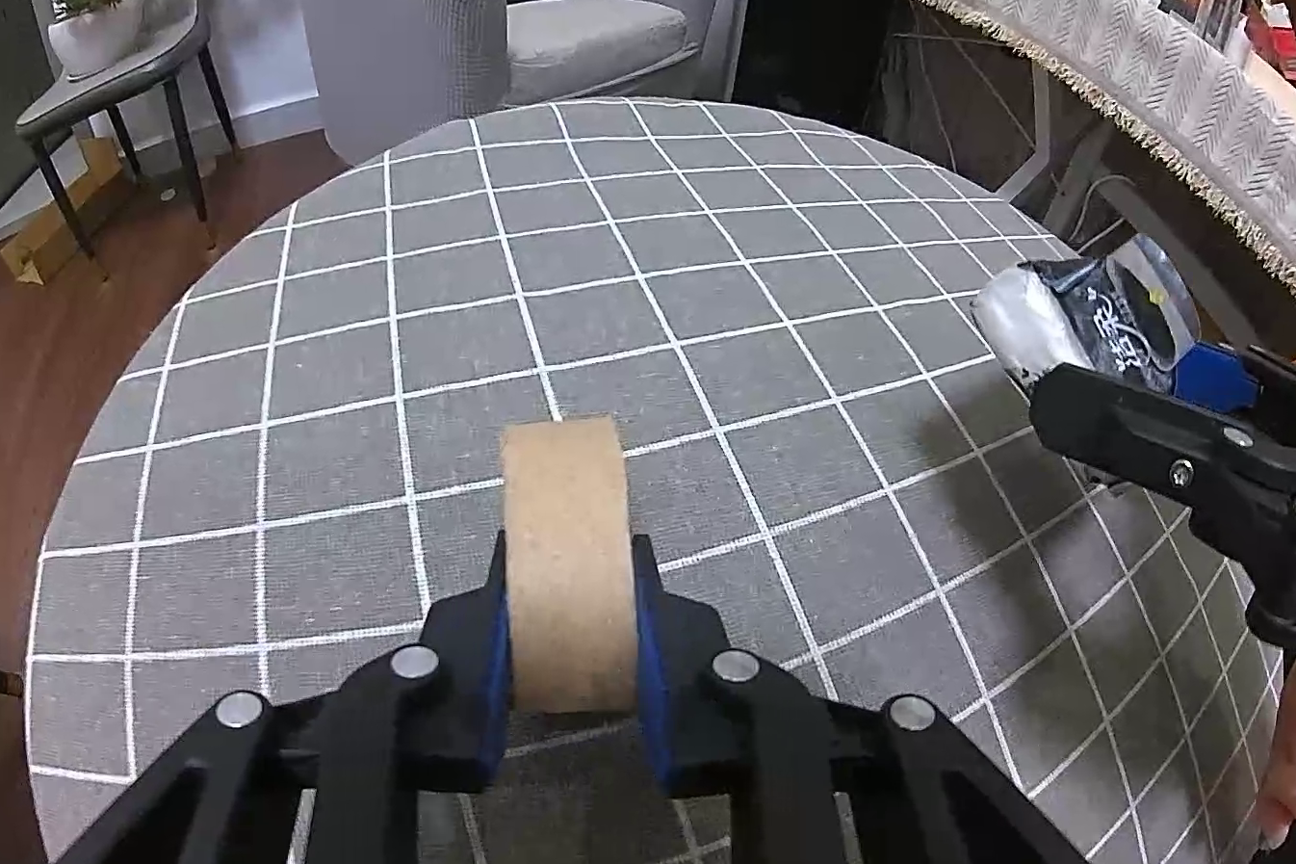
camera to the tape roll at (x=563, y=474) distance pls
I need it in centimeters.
approx. 10.3 centimeters
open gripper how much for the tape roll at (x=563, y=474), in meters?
approx. 0.020 meters
